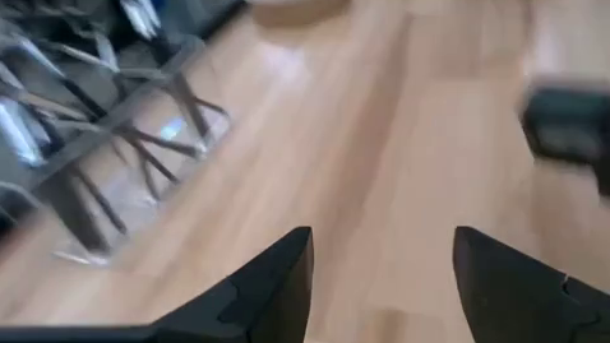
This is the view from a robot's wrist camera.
Between the point at (x=310, y=207) and the point at (x=278, y=45), the nearer to the camera turns out to be the point at (x=310, y=207).
From the lens, the point at (x=190, y=80) is about 35.8 centimetres away.
In camera coordinates, the point at (x=601, y=241) has a depth of 22.1 centimetres.
The depth at the point at (x=296, y=161) is 33.5 centimetres.
Along the camera's viewing axis, the point at (x=562, y=56) is 36.2 centimetres out.
Seen from the camera, the point at (x=135, y=270) lies at a depth of 28.7 centimetres.
The straight-line distance between the point at (x=190, y=80) and the point at (x=562, y=56) is 33.6 centimetres.
The Euclidean distance from the point at (x=601, y=241) to the point at (x=278, y=45) measures 40.0 centimetres.
